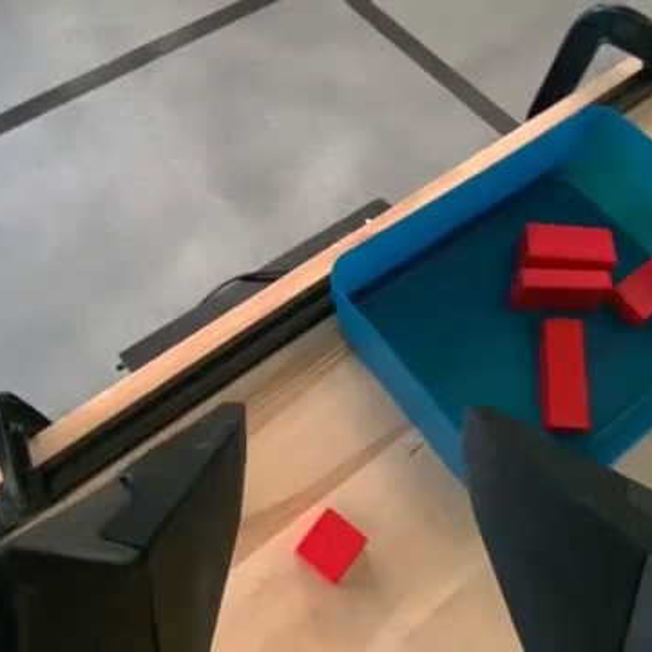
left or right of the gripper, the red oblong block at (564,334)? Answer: Right
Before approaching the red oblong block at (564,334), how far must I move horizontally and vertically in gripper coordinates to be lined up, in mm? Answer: 157 mm right; 80 mm down
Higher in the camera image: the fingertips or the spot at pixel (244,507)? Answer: The fingertips
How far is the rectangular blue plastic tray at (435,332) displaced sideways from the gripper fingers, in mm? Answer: 74 mm right
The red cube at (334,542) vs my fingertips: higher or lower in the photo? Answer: Lower
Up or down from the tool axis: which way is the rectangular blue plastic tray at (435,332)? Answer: Down
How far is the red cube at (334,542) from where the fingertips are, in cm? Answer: About 23.1 cm
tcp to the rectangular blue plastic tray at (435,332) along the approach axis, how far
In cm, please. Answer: About 28.5 cm
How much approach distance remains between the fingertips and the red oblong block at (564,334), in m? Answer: About 0.270 m
